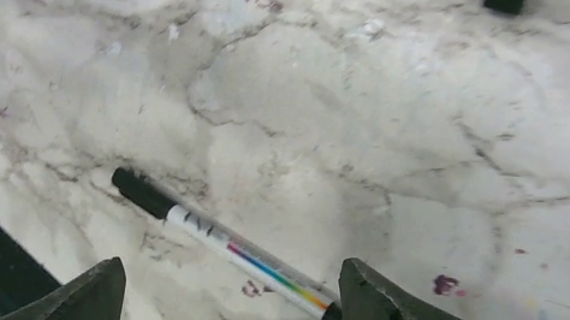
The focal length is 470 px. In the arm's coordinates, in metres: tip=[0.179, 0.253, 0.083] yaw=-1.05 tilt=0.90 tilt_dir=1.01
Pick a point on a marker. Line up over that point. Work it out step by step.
Marker: at (137, 188)
Going straight down, the gripper lands at: (319, 236)
Error right in the picture ≈ -0.101 m
Error up in the picture ≈ 0.020 m
Picture right, in the arm's axes = (cos(yaw), sin(yaw)) = (cos(-1.05), sin(-1.05)) = (0.498, -0.867)
Picture up, in the arm's axes = (-sin(yaw), cos(yaw)) = (0.867, 0.498)
Move = error right × picture right + error up × picture up = -0.101 × (0.498, -0.867) + 0.020 × (0.867, 0.498) = (-0.033, 0.098) m
New position = tip + move = (0.179, 0.253) + (-0.033, 0.098) = (0.146, 0.351) m
Length of the move = √((-0.033)² + 0.098²) = 0.103 m
Lined up already (within 0.02 m)? 0.103 ≥ 0.02, so no
